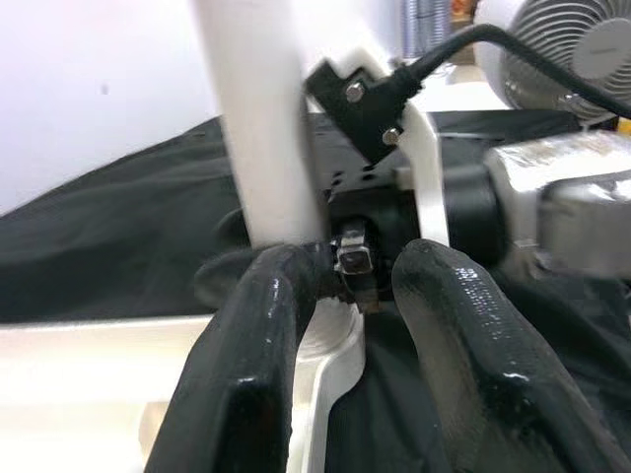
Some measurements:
i need the depth for the spot at pixel x=524, y=274
Tell me briefly.
Approximately 17.0 centimetres.
Who is nearer to the camera, the spot at pixel x=393, y=371 or the spot at pixel x=254, y=149? Tell me briefly.
The spot at pixel x=254, y=149, it seems.
Please estimate how far the spot at pixel x=420, y=293 lies from the spot at pixel x=393, y=371. Tell me briefly.
Somewhere around 16.4 centimetres.
So how far is the spot at pixel x=524, y=274 from the spot at pixel x=450, y=316? Tell me briefly.
About 12.2 centimetres.
Need the camera-distance difference: the spot at pixel x=590, y=182 minus the spot at pixel x=420, y=293. Tell me briefly.
By about 6.2 centimetres.
